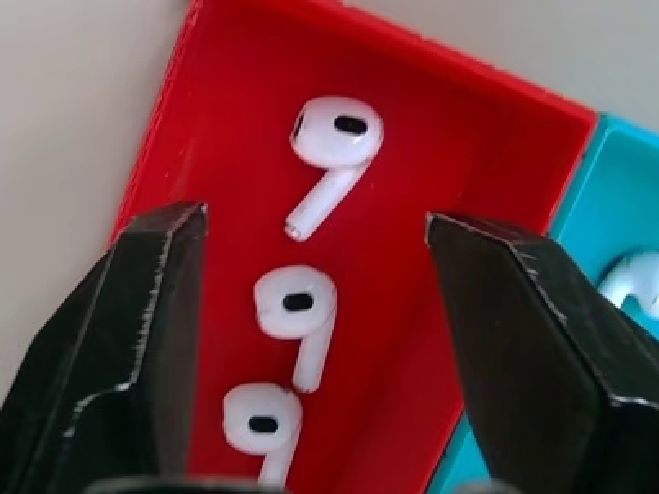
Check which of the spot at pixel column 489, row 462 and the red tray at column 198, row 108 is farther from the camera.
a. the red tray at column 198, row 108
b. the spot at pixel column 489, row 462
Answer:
a
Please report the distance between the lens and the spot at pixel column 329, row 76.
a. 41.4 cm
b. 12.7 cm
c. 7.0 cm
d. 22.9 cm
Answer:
b
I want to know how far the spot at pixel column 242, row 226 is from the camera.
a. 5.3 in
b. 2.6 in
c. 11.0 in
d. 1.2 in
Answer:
a
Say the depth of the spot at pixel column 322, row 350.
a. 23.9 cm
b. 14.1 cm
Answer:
b
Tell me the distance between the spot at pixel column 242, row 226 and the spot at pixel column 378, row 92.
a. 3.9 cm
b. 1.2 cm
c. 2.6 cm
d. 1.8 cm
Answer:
a
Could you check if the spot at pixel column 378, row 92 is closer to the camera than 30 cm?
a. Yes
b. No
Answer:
a
